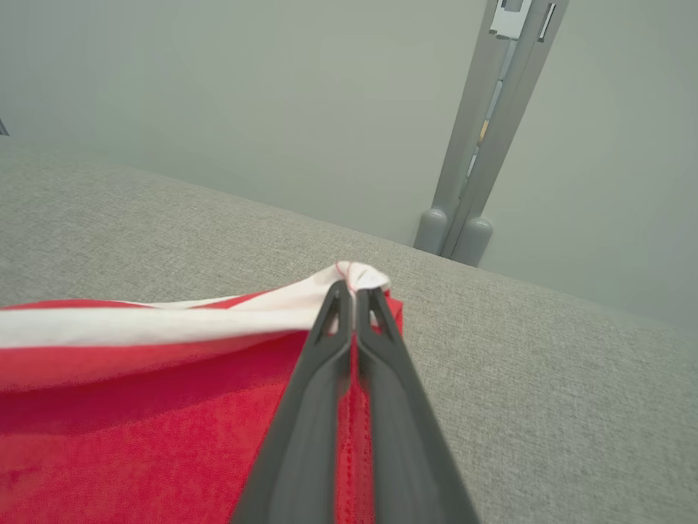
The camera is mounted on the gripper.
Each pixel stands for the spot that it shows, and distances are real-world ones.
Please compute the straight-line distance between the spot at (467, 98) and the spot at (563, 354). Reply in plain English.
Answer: I'd say 33.7cm.
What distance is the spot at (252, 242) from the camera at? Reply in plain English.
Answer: Close to 25.9cm.
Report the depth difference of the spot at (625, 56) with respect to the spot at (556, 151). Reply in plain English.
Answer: Around -7.7cm, I think.
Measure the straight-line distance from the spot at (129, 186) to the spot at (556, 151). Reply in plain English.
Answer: Estimated: 47.2cm.
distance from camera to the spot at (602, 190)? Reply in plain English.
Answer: 45.1cm.
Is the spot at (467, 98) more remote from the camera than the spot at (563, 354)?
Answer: yes
